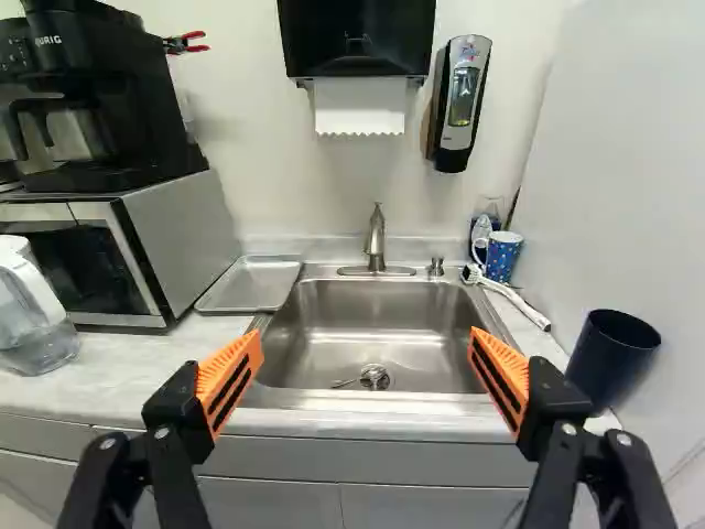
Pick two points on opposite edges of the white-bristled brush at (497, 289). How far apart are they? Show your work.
Physical span ≈ 25.8 cm
Edges: (463, 269), (550, 322)
Apparent span = √((550 - 463)² + (322 - 269)²) = 102 px
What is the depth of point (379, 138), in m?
0.775
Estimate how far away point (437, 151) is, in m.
0.705
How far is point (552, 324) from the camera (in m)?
0.604
